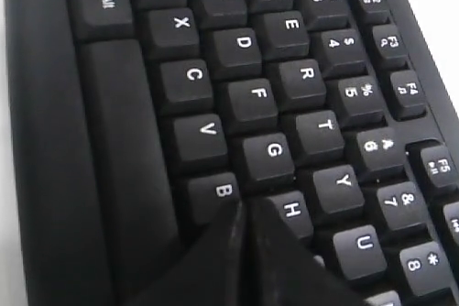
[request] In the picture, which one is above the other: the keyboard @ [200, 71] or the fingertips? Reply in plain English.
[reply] The keyboard @ [200, 71] appears above the fingertips in the picture.
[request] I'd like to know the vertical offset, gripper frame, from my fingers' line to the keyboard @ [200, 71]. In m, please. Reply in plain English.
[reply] In tool coordinates, the vertical delta from the gripper's pointing axis to the keyboard is 0.041 metres up.
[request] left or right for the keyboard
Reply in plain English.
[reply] Relative to my fingers, the keyboard is on my left.
